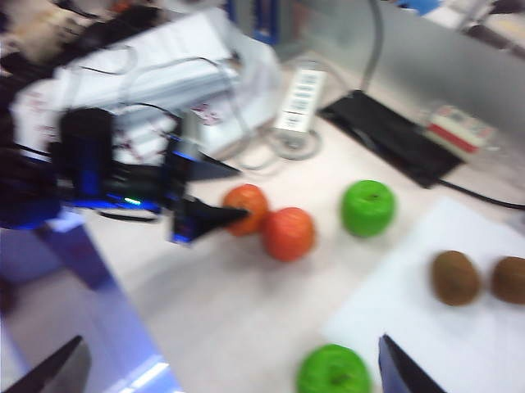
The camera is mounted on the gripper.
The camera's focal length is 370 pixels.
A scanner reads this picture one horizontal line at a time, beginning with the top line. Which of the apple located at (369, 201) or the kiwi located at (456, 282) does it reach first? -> The apple
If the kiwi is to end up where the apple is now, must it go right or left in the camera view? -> Left
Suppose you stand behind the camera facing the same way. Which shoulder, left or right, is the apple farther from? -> Left
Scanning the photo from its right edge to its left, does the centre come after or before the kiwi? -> After
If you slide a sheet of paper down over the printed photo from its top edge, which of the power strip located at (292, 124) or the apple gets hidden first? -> The power strip
